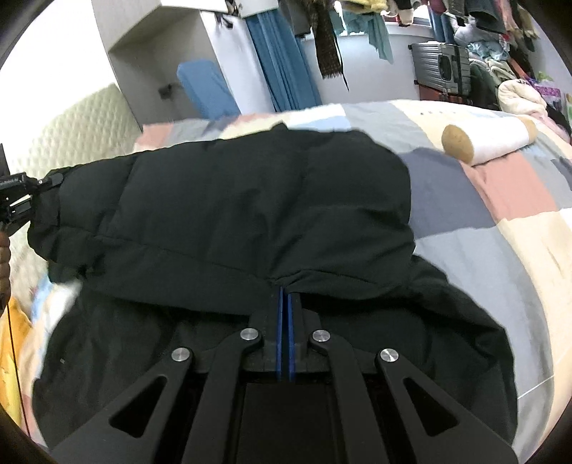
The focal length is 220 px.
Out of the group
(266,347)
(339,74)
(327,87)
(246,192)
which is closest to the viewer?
(266,347)

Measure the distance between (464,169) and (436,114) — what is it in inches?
12.75

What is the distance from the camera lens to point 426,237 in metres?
0.20

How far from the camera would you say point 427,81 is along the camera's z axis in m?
1.19

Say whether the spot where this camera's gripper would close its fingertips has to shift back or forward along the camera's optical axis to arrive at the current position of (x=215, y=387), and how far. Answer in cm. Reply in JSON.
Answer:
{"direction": "back", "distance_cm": 7.7}

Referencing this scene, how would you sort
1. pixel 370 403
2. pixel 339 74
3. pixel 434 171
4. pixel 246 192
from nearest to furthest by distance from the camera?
pixel 370 403, pixel 246 192, pixel 434 171, pixel 339 74

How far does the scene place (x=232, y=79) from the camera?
3.727 feet

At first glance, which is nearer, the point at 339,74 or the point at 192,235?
the point at 192,235

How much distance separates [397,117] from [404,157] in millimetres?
232

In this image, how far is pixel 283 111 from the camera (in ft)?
6.04

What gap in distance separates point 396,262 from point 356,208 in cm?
4.7

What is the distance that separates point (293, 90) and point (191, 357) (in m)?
2.10

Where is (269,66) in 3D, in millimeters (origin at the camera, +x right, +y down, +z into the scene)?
(-116, -1491, 1527)

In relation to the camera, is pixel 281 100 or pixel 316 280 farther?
pixel 281 100

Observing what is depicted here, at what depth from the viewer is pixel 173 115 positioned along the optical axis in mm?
1228

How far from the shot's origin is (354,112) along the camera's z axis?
52.1cm

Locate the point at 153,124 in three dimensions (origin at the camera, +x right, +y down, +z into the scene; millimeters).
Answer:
(-802, -695, 1073)

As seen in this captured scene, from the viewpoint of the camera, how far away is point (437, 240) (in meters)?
0.19

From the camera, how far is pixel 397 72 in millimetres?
1405

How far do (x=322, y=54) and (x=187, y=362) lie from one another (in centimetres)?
138.3

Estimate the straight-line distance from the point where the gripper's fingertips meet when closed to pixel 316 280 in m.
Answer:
0.02

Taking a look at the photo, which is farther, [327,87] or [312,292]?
[327,87]

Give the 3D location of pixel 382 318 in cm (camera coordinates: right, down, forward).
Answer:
(6.9, 5.8, 13.5)

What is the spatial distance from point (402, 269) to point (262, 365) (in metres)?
0.11

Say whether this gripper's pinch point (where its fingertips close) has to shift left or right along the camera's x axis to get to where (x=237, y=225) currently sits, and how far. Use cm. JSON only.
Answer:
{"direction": "left", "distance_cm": 3.2}

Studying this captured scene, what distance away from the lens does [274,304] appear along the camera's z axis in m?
0.10

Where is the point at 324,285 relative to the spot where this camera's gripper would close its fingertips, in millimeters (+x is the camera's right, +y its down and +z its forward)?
(25, -6, 2)
